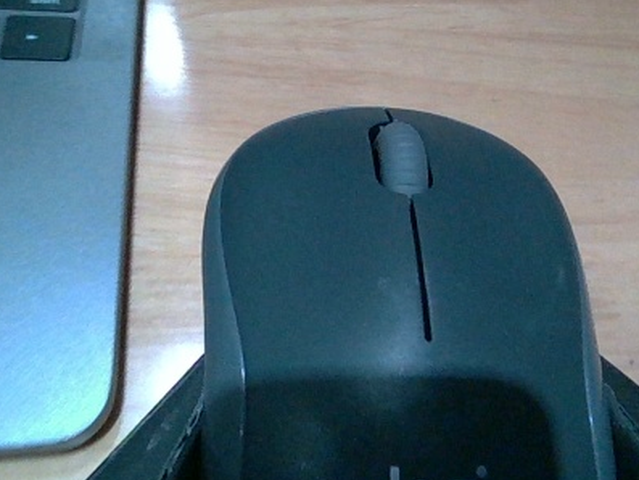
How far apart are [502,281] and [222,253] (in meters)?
0.037

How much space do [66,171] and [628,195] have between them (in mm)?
139

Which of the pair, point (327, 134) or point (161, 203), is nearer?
point (327, 134)

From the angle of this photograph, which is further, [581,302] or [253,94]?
[253,94]

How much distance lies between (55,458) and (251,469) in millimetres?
59

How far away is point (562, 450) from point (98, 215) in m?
0.100

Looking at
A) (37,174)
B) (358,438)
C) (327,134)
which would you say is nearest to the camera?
(358,438)

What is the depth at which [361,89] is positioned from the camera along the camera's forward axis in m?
0.178

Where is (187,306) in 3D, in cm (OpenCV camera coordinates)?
(-2.7, 1.4, 13.3)

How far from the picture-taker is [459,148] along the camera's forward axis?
0.100 meters

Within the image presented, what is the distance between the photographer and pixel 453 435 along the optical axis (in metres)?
0.072

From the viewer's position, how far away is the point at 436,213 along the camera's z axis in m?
0.089

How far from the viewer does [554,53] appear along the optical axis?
0.647ft

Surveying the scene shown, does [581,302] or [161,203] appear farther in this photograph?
[161,203]

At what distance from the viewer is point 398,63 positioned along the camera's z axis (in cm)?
18.6

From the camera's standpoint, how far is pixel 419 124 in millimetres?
102

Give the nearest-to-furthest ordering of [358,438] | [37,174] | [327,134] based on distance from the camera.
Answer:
[358,438] → [327,134] → [37,174]

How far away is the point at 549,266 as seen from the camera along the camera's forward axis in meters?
0.087

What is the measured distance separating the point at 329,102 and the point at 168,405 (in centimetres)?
11.0

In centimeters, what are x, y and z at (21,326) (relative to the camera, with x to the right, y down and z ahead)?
(-5.4, 1.6, 11.8)

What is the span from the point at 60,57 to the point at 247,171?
0.087 metres

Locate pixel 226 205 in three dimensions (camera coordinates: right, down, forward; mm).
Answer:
(-13, -5, 93)

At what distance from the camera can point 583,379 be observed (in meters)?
0.079
